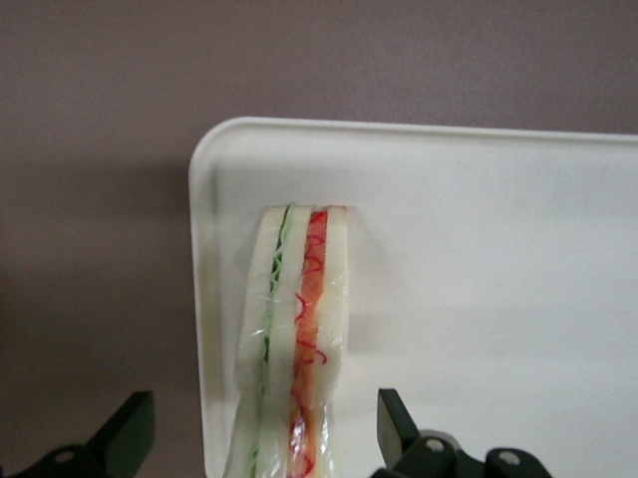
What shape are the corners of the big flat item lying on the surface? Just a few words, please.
Rounded
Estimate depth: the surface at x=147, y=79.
21.5cm
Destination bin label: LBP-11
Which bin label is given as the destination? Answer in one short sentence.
The destination bin label is LBP-11.
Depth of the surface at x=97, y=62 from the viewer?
21.3cm
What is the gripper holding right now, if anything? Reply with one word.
Nothing
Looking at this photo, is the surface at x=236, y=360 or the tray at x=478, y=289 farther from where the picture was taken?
The tray at x=478, y=289
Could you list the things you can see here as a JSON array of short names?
["wrapped sandwich", "white tray", "black gripper fingers", "brownish-grey surface"]
